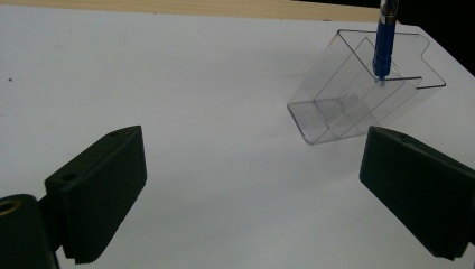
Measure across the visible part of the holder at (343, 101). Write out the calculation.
Real size ≈ 15.7 cm
Edges: (289, 110), (425, 48)
Size in the image = √((425 − 289)² + (110 − 48)²) = 149 px
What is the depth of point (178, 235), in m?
0.181
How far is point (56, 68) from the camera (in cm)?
22.9
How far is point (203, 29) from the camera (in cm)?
32.4
